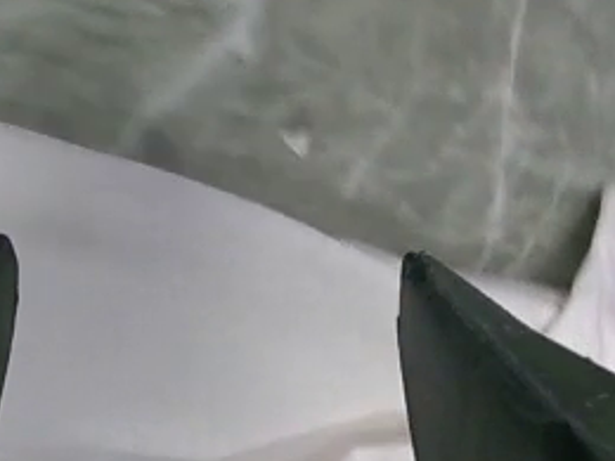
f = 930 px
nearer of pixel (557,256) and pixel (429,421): pixel (429,421)
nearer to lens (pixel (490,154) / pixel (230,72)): pixel (230,72)
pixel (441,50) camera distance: 32.4 cm
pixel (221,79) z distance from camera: 28.2 cm
